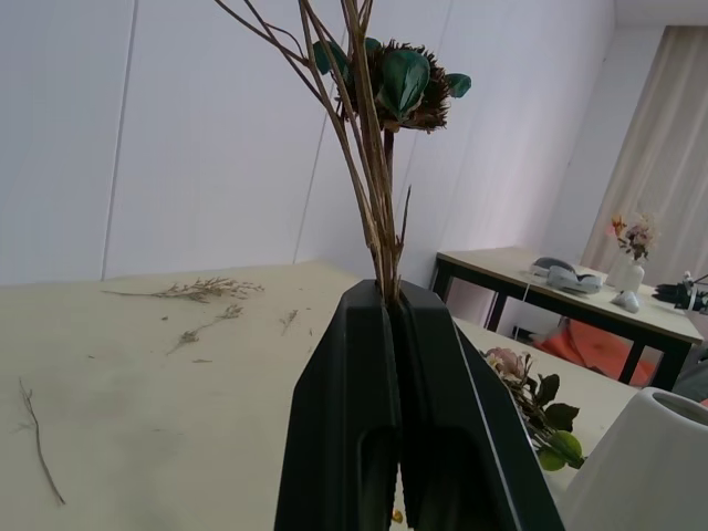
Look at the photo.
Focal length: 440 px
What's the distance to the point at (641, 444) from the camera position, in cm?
about 20.2cm
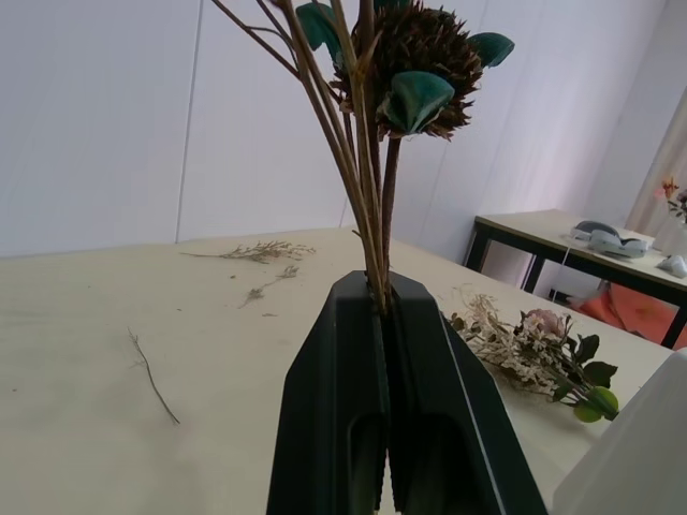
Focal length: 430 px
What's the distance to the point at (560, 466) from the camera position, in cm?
about 33.4cm
